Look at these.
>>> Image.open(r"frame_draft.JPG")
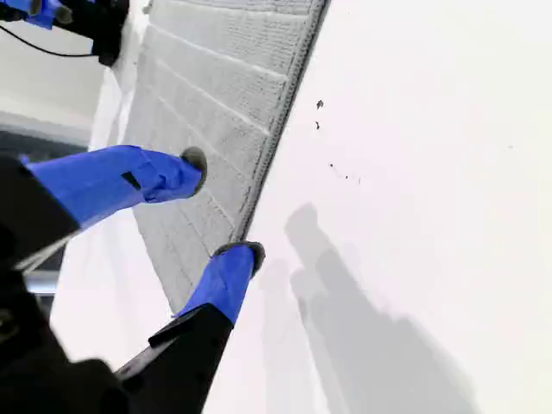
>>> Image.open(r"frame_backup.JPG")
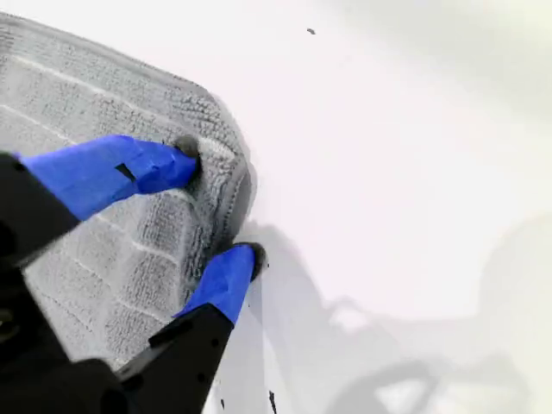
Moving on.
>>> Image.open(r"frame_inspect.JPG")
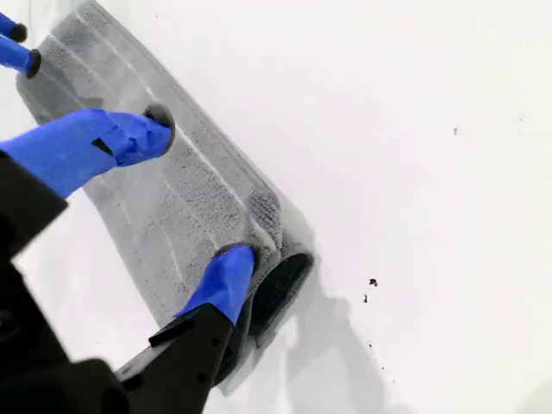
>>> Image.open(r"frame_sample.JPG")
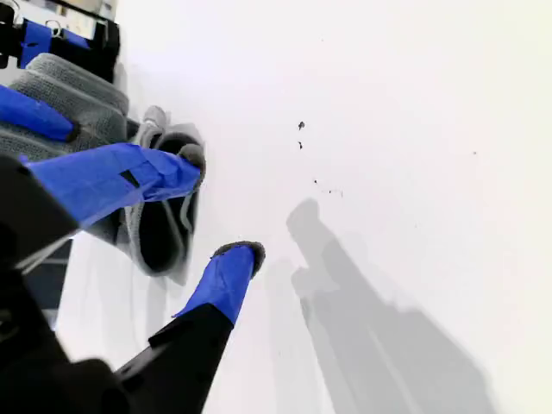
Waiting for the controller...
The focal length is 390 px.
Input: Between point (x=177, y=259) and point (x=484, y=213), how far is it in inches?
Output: Approx. 7.1 inches.
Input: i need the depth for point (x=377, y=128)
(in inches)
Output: Approx. 5.0 inches.
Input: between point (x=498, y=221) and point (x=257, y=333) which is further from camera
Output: Point (x=257, y=333).
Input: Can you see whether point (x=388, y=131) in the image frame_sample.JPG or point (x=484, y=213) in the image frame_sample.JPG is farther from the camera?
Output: Point (x=388, y=131) in the image frame_sample.JPG.
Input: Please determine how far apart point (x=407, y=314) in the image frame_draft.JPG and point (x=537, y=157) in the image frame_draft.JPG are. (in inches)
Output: Approx. 2.1 inches.
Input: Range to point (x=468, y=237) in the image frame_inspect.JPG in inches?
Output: Approx. 6.4 inches.
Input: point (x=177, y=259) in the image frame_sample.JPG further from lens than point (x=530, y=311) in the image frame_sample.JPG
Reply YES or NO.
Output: YES.
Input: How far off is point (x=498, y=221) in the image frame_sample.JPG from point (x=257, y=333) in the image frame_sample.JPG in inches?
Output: Approx. 4.2 inches.
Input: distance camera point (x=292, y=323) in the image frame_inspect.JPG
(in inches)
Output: Approx. 7.9 inches.
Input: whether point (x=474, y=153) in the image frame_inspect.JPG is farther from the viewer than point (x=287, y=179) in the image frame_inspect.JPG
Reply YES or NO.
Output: NO.
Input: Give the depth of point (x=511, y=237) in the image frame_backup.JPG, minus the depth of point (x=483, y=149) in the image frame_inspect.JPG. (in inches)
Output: -2.0 inches.
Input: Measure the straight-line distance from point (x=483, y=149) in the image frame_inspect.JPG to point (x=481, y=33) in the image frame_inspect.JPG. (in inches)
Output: Approx. 2.0 inches.
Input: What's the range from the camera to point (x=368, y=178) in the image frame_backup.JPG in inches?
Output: Approx. 5.0 inches.
